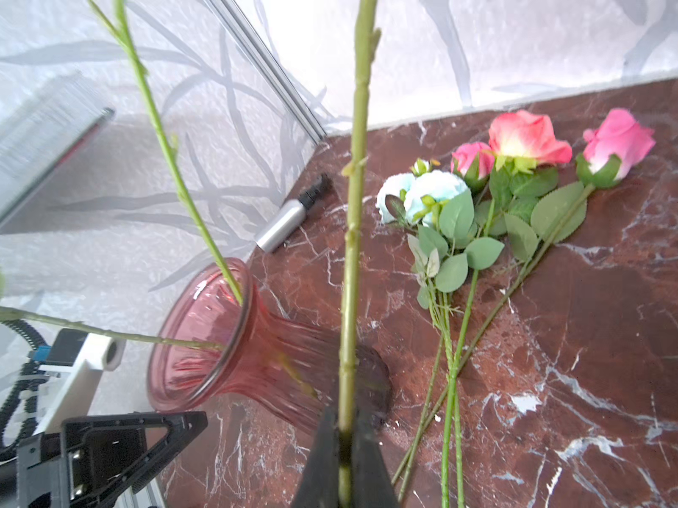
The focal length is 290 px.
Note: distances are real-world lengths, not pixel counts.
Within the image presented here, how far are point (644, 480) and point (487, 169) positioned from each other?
30.0cm

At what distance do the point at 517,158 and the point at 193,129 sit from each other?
581 mm

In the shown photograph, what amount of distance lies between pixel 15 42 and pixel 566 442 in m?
0.79

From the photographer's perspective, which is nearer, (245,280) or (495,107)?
(245,280)

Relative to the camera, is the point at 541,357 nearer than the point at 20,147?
Yes

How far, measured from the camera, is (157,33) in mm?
523

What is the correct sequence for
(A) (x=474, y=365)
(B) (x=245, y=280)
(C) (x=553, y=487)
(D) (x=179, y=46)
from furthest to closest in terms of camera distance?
(D) (x=179, y=46)
(A) (x=474, y=365)
(C) (x=553, y=487)
(B) (x=245, y=280)

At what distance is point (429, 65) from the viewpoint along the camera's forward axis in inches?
19.14

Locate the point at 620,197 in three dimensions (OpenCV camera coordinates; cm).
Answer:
(28.4, -5.3, 28.7)

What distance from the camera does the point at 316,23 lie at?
1.724 feet

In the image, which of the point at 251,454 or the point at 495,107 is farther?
the point at 495,107

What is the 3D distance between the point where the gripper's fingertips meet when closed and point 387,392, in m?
0.24

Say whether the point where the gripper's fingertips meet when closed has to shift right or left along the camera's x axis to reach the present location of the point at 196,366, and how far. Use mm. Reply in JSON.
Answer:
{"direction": "left", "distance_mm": 104}

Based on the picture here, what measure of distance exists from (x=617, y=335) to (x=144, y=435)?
40.4 centimetres

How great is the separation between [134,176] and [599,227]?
696 mm

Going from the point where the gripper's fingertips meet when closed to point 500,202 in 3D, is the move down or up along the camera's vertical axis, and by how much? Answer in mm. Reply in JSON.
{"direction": "up", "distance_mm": 108}

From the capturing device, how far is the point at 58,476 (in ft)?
0.63

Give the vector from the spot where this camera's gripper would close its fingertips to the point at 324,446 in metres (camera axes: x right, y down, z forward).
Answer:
(-0.003, -0.004, -0.020)

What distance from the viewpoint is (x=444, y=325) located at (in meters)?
0.31

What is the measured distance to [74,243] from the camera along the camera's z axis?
492mm

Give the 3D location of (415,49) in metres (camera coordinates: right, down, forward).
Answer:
(0.126, -0.318, 0.476)

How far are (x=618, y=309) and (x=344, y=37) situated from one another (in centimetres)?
54.9

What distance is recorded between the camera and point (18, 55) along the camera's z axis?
418 mm

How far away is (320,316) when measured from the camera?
1.419ft

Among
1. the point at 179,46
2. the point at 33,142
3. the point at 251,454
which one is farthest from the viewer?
the point at 179,46

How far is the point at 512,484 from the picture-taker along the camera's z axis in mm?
226

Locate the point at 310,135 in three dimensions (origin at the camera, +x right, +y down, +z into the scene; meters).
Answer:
(-0.076, -0.296, 0.768)
